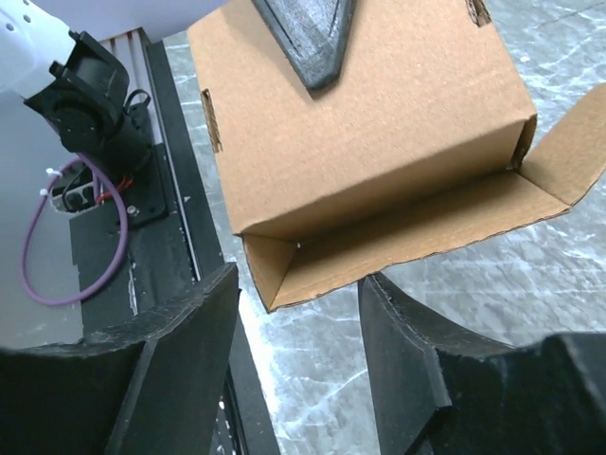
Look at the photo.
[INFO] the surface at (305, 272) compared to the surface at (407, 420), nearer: surface at (407, 420)
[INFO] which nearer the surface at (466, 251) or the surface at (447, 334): surface at (447, 334)
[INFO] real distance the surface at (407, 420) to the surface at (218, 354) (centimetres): 6.6
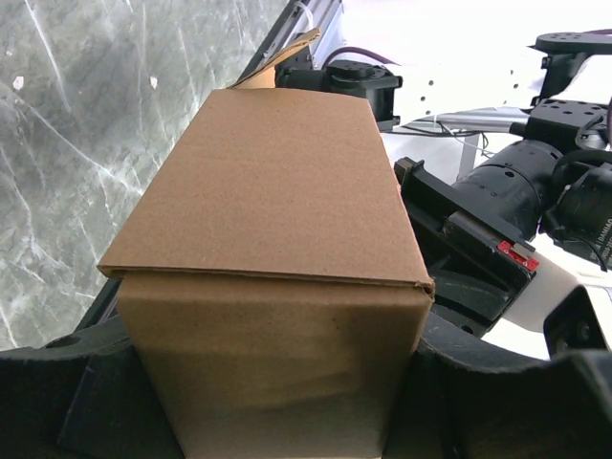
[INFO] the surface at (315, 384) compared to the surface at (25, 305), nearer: surface at (315, 384)
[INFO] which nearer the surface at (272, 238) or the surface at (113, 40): surface at (272, 238)
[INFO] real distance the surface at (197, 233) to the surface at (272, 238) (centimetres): 1.5
